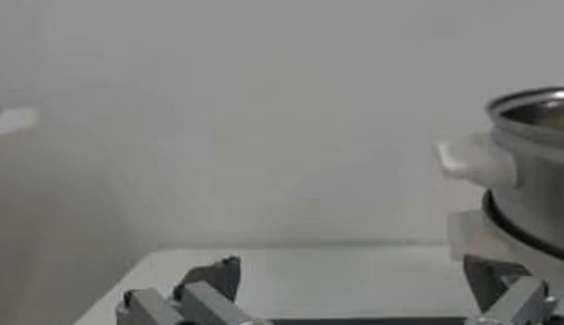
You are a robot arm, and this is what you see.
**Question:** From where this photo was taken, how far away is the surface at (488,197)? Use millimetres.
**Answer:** 374 mm, roughly.

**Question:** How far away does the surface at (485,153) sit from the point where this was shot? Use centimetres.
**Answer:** I'd estimate 33.9 cm.

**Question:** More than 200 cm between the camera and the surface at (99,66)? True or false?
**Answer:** false

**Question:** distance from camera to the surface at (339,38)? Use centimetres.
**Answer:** 67.9 cm from the camera.

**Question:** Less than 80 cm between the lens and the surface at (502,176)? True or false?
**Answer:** true

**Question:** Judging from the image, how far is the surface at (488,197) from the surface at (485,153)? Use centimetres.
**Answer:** 4.8 cm or so.

